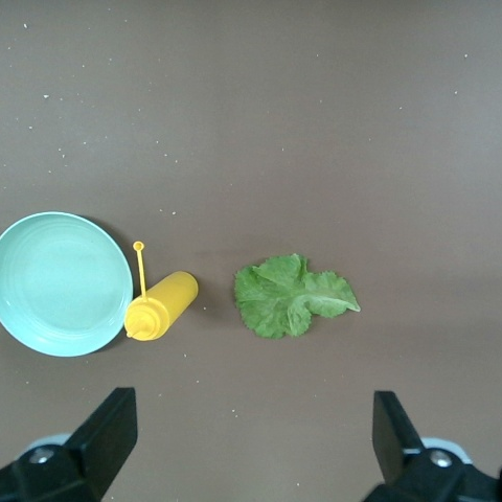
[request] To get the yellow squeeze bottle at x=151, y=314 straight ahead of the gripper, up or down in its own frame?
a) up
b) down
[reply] b
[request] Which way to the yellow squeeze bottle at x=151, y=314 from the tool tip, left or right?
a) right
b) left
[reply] b
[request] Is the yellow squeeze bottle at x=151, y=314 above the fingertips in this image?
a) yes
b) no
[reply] a
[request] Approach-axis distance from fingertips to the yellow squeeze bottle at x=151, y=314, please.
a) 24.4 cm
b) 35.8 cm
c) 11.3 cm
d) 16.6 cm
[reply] a
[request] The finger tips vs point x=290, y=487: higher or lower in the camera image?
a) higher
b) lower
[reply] a
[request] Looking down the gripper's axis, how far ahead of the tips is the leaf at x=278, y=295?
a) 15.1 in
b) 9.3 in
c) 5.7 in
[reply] a
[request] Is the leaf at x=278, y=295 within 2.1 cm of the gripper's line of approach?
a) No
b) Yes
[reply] a
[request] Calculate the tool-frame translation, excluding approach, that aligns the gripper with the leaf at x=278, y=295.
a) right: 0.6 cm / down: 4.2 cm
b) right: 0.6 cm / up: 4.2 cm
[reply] a
